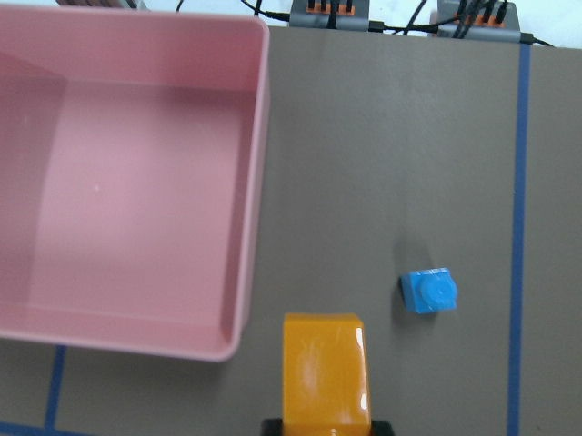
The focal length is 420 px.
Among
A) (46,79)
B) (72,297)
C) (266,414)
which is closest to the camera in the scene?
(266,414)

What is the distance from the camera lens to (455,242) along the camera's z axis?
1.232 feet

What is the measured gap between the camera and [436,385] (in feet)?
1.168

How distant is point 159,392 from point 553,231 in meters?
0.375

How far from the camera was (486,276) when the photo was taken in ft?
1.211

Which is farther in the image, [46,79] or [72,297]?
[46,79]

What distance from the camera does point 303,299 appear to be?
14.68 inches

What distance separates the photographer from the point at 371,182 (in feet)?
1.274

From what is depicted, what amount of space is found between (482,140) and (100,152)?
36.1 centimetres

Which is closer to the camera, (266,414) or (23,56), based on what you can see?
(266,414)

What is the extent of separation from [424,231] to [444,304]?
0.079m

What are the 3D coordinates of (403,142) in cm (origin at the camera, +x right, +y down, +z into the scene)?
(10.4, -7.0, 39.3)

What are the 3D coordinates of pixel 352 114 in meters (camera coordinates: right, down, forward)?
(0.057, -0.097, 0.400)

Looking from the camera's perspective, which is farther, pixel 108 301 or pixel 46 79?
pixel 46 79

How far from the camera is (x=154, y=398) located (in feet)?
1.196

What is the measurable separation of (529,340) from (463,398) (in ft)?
0.249

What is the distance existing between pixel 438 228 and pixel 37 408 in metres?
0.389

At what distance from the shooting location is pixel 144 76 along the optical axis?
1.314ft

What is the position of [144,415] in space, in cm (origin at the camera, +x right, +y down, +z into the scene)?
(-12.8, 17.2, 36.3)

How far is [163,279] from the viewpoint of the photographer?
380mm

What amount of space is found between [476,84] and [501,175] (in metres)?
0.092

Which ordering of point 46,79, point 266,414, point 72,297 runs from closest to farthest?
1. point 266,414
2. point 72,297
3. point 46,79

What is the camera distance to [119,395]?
366 mm
